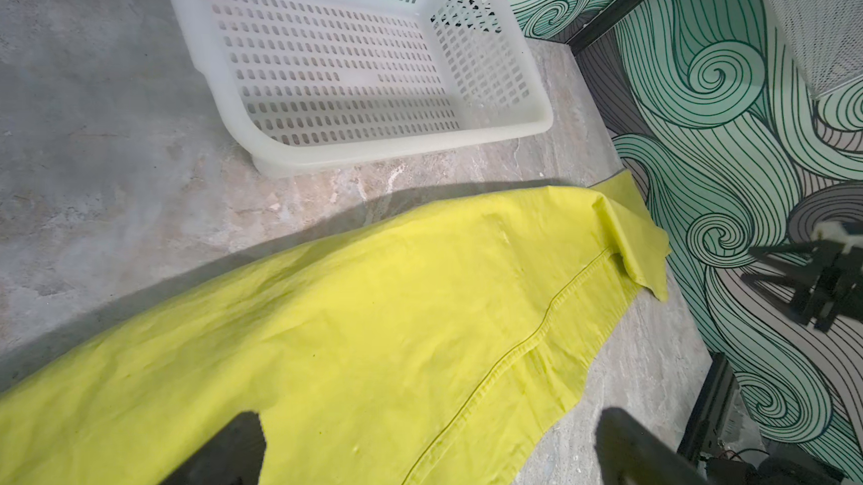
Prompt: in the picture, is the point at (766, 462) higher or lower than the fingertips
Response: Lower

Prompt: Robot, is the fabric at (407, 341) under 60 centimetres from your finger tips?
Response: Yes

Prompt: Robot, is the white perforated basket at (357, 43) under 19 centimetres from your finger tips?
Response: No

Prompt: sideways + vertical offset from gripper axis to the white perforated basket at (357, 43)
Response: 8.5 centimetres left; 8.9 centimetres up

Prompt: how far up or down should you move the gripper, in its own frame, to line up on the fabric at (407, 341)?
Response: 14.4 centimetres down

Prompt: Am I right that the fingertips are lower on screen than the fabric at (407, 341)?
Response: Yes

